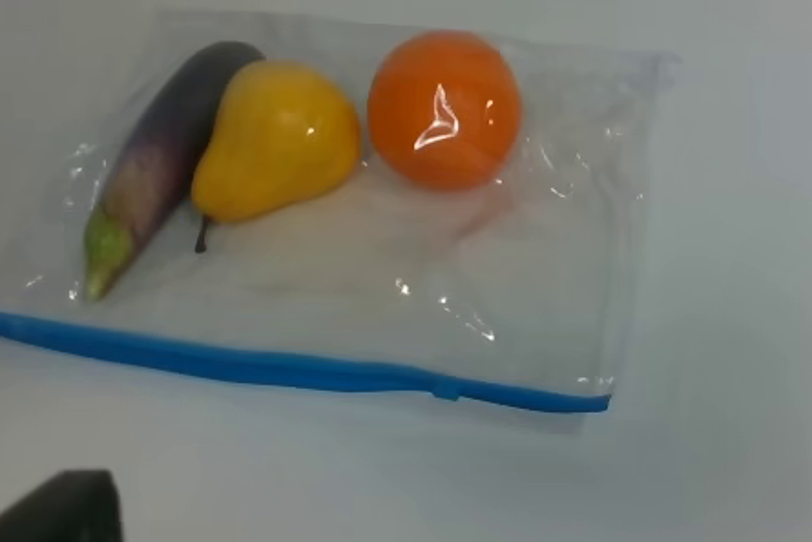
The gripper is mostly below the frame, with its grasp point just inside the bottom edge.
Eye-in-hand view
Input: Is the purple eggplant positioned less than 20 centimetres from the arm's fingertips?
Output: No.
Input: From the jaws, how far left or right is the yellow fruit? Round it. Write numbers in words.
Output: Eight centimetres to the left.
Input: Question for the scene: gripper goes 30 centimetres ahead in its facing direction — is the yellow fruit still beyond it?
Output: Yes.
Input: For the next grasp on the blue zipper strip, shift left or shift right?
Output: Left.
